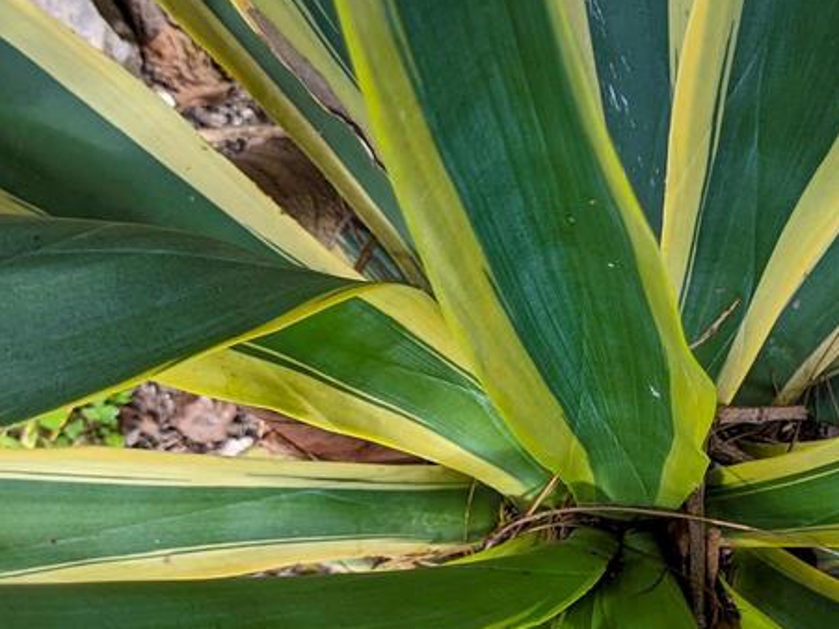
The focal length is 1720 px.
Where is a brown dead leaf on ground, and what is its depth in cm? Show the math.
Pixel: (319, 441)
Edge pixels: (259, 430), (421, 462)
Span in pixels = sqrt((421 - 259)^2 + (462 - 430)^2) = 165 px
Real span ≈ 6.0 cm
Distance = focal length * real span / span in pixels = 1720 * 6.0 / 165 = 62.5 cm
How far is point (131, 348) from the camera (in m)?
0.372
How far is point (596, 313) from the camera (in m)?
0.399
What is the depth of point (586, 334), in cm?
40.4
